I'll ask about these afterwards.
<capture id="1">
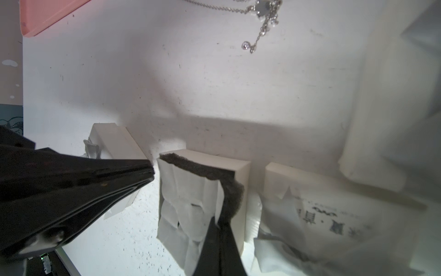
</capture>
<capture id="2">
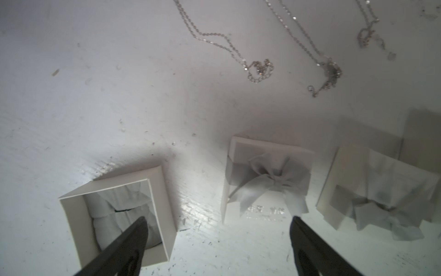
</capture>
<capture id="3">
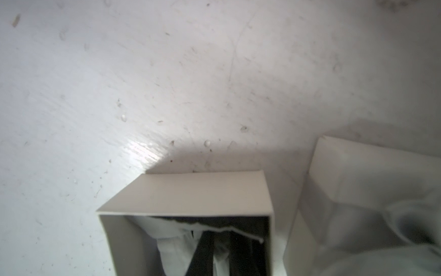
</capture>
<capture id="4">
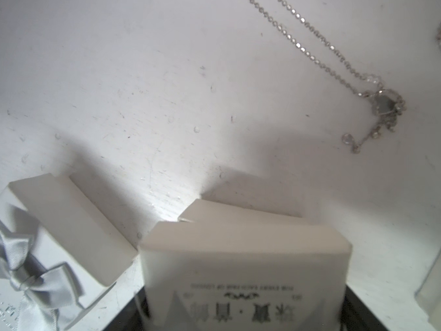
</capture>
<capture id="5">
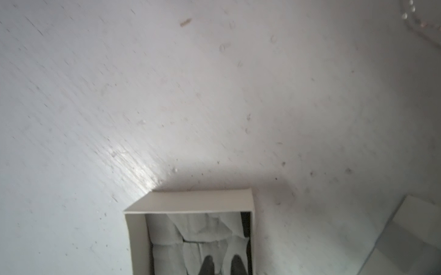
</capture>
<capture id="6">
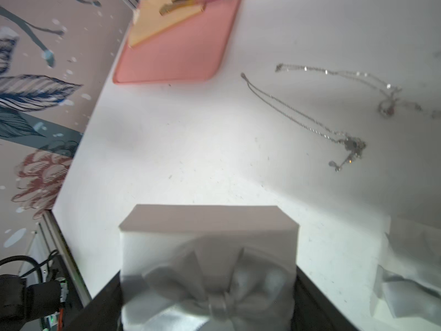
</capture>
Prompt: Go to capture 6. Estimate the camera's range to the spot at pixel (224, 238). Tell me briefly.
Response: It's 7 cm away.

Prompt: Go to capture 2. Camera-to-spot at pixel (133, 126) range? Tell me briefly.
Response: Approximately 15 cm.

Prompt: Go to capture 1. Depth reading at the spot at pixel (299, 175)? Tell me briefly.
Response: It's roughly 10 cm from the lens.

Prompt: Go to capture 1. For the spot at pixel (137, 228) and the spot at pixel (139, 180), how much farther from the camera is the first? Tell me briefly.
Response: The spot at pixel (137, 228) is farther by 9 cm.

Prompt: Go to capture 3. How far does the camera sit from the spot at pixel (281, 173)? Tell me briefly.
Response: It's 9 cm away.

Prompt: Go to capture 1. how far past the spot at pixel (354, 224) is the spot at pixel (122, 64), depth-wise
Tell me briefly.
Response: Something like 12 cm.

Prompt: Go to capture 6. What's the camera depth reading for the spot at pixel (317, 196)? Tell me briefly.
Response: About 21 cm.

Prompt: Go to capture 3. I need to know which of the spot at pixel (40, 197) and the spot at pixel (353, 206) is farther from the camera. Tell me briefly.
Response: The spot at pixel (40, 197) is the farther one.

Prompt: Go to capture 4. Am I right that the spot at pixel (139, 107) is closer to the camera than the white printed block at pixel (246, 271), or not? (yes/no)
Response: No.

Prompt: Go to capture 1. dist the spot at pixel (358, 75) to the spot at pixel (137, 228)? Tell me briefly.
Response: 27 cm

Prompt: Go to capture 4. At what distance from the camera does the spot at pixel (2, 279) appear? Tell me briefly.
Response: It's 14 cm away.

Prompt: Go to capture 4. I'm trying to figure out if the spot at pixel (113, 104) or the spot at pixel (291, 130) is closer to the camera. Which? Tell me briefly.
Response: Going with the spot at pixel (291, 130).

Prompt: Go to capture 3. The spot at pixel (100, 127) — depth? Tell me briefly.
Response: It's roughly 10 cm from the lens.

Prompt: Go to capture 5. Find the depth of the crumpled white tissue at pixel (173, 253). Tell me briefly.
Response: 14 cm, roughly.

